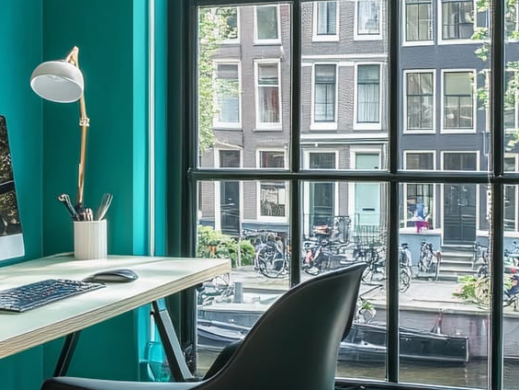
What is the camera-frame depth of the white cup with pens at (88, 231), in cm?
275.8
